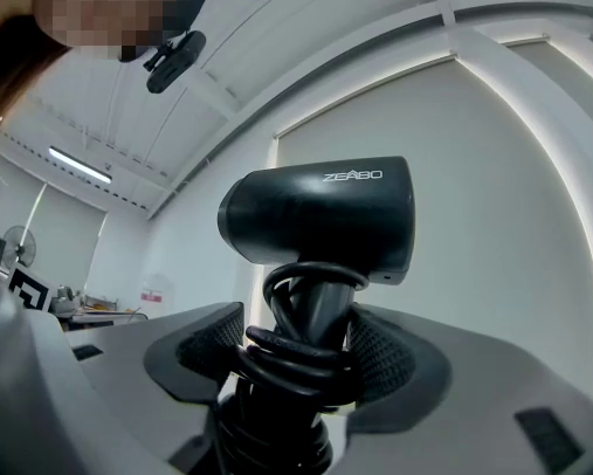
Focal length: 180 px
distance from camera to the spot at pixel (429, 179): 2.2 feet
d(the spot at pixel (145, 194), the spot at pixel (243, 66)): 11.1 feet
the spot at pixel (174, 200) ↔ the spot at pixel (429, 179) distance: 11.1 feet
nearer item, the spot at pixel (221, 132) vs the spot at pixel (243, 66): the spot at pixel (243, 66)
